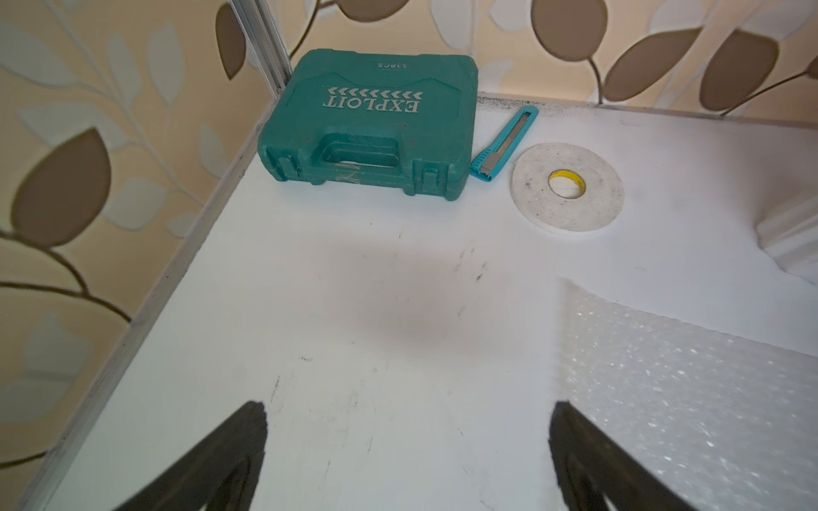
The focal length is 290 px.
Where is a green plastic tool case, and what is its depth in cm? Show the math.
Pixel: (373, 118)
Edges: (275, 108), (473, 129)
Apparent size = √((473 − 275)² + (129 − 108)²) = 199 px
Physical size ≈ 24.0 cm
Distance from the camera = focal length × physical size / apparent size = 290 × 24.0 / 199 = 35.0 cm
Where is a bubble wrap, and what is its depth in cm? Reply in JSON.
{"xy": [703, 400], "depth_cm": 23.3}
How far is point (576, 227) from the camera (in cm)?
30.5
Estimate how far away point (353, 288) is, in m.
0.299
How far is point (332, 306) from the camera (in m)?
0.292
